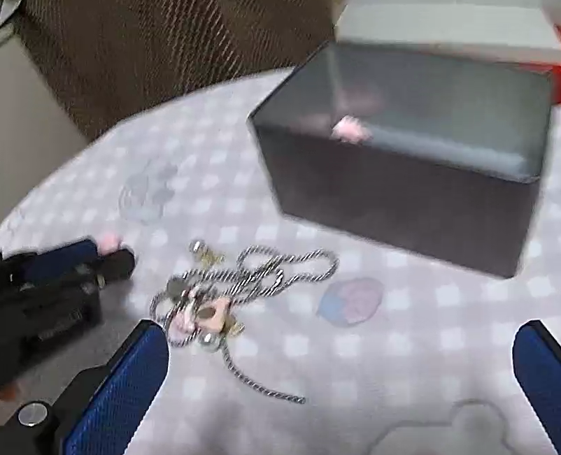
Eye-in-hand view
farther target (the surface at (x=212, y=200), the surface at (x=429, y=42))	The surface at (x=429, y=42)
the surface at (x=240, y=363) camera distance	201 mm
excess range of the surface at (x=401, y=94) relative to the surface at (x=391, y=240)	37 mm
